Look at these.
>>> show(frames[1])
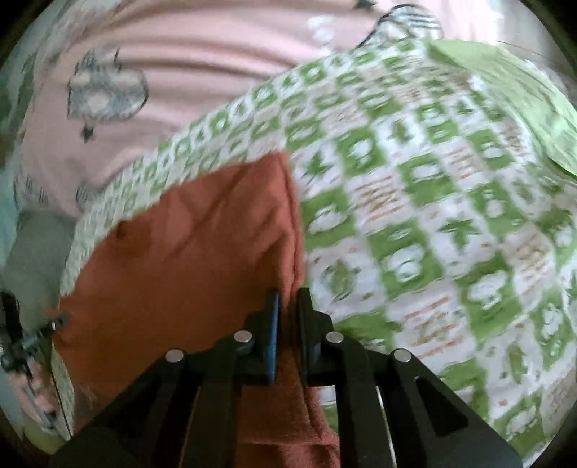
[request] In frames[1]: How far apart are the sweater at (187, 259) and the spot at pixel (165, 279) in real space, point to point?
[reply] About 1.5 in apart.
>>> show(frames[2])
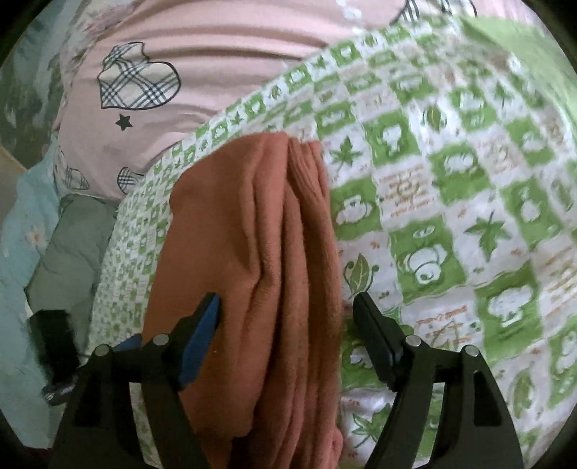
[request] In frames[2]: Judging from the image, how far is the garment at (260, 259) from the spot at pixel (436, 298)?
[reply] approx 4.0 in
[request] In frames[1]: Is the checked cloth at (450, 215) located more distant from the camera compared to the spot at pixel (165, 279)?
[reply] No.
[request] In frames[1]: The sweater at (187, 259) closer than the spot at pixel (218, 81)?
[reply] Yes.
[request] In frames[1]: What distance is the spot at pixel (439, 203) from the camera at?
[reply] Approximately 4.8 in.
